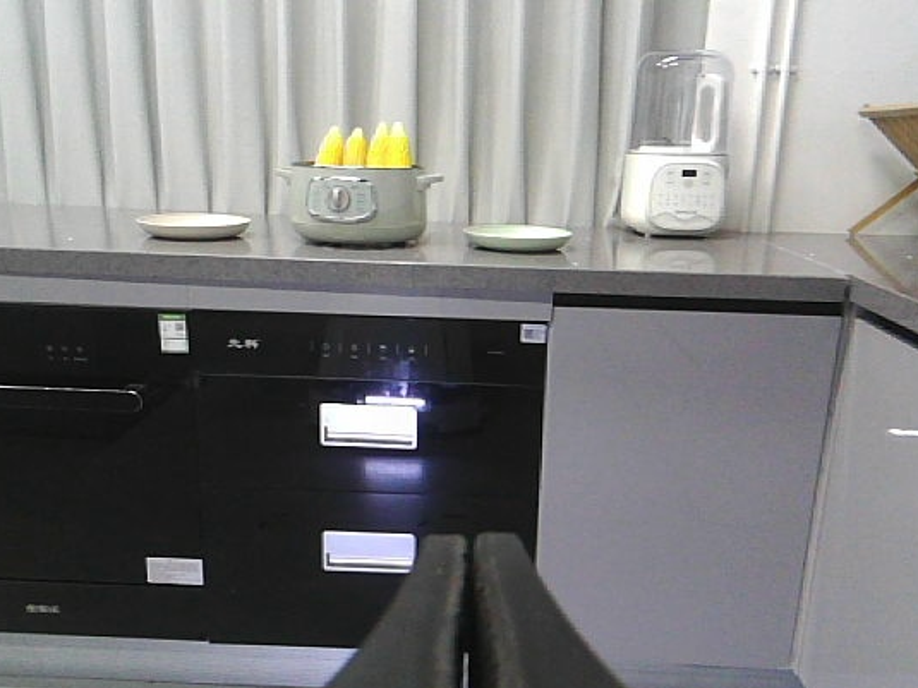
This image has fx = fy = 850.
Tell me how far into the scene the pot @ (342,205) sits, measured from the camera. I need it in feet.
4.7
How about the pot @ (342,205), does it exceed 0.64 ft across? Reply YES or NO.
NO
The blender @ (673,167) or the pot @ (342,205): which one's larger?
blender
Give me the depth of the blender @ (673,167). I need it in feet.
5.6
